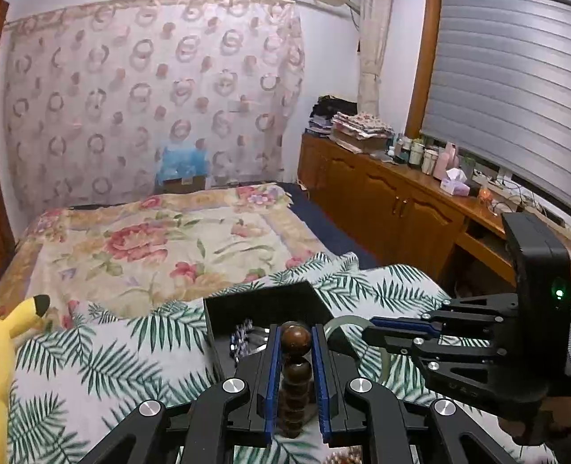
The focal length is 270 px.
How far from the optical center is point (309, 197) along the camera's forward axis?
2.27m

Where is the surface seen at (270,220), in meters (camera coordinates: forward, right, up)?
(1.230, -0.068, 0.053)

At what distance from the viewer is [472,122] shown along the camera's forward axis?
1355 mm

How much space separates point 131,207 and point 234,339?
1164 mm

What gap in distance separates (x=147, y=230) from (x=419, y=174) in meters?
1.48

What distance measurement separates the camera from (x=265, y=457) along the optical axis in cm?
18.4

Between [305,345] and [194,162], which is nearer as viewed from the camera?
[305,345]

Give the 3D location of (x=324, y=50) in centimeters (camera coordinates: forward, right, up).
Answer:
(191.1, 29.8, 153.4)

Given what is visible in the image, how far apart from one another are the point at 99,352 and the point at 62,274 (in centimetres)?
73.6

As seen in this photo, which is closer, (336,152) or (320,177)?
(336,152)

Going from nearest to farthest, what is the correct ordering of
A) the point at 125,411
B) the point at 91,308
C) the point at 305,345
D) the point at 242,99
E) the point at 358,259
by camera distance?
the point at 305,345 → the point at 125,411 → the point at 91,308 → the point at 358,259 → the point at 242,99

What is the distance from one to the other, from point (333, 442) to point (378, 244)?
167.0 centimetres

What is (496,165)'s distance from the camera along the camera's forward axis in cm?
128.9

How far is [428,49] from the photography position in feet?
4.72

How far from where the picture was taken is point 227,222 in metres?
1.16

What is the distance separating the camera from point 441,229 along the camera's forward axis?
1.21 m

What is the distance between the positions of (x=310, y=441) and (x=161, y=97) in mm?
2028

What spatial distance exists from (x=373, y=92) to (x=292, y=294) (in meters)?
2.06

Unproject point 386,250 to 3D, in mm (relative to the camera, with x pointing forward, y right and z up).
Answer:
(1574, 608, -103)

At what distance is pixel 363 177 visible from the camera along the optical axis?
5.516ft

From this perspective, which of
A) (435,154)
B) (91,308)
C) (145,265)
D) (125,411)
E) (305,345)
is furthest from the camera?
(435,154)

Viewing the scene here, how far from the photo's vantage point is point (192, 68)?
161.1 centimetres

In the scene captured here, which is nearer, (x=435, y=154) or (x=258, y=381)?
(x=258, y=381)
